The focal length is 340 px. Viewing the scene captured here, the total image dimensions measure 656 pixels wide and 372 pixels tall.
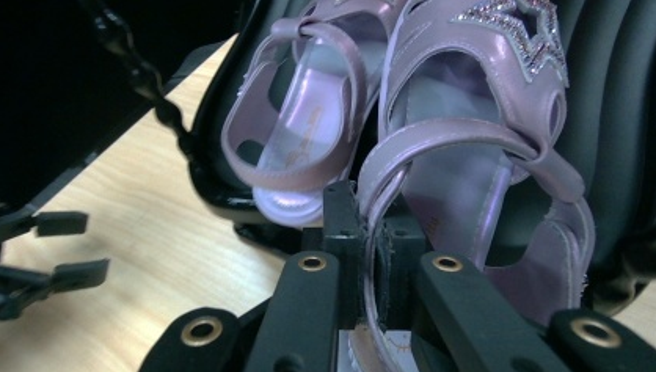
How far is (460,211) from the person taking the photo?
0.13 meters

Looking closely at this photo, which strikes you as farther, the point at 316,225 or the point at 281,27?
the point at 316,225

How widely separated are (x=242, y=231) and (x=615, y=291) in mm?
270

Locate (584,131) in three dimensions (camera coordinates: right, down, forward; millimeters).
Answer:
(125, -27, 164)

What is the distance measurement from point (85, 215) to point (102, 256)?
4.5 cm

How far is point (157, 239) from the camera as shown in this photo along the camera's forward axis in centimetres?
34.8

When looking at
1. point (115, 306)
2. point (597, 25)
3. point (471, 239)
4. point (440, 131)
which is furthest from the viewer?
point (115, 306)

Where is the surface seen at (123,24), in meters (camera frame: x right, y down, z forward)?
(-0.104, -0.082, 0.172)

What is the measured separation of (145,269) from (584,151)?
0.36 m

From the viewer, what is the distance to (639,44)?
0.16m

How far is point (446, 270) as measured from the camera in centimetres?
7.0

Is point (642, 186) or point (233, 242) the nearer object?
point (642, 186)

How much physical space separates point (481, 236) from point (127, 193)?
1.314 feet

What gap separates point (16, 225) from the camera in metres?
0.30

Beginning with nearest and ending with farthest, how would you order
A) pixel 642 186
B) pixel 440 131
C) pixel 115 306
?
pixel 440 131 < pixel 642 186 < pixel 115 306

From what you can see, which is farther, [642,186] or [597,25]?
[597,25]

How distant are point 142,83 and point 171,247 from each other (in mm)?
196

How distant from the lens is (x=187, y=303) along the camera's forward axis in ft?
0.98

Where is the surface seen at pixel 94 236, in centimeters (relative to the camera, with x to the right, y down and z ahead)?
(-25.3, 5.5, 36.8)

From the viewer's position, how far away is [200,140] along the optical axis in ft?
0.80

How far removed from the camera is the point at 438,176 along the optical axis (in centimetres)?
13.2

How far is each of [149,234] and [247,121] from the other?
24.4 cm

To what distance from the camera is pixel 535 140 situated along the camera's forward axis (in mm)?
89
